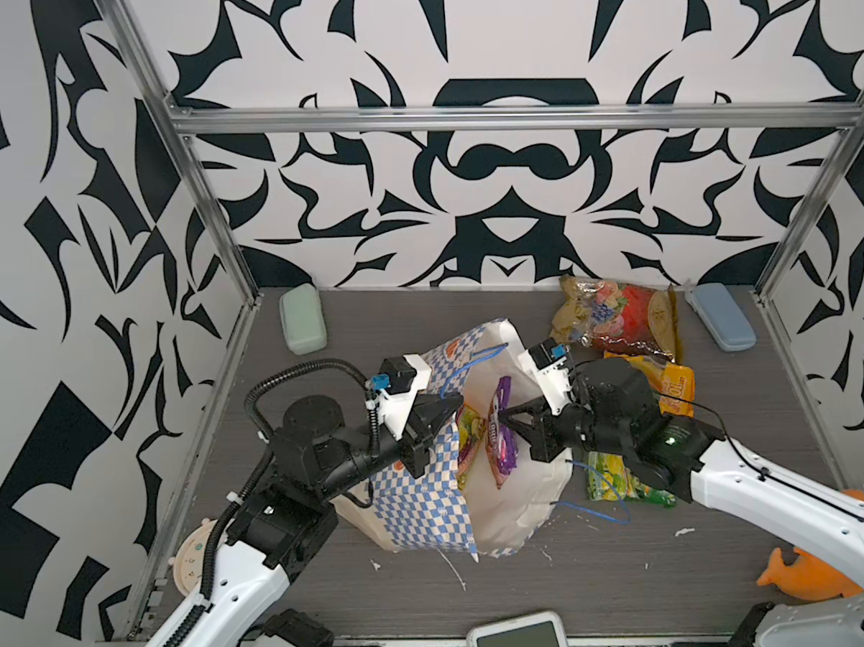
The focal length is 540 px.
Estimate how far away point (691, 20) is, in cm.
85.1
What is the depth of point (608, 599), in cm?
82.1
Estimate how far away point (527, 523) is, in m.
0.755
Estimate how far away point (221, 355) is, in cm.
119.3
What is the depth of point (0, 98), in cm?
63.5
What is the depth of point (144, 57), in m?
0.866
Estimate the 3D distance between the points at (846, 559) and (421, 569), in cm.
58.6
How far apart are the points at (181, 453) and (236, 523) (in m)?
0.608
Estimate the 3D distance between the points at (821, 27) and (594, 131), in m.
0.374
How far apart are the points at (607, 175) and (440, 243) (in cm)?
37.5
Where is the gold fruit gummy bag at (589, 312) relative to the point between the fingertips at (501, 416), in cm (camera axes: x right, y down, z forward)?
19.5, -16.9, 37.7
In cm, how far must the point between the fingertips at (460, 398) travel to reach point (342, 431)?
19.4
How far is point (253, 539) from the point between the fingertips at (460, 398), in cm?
27.9
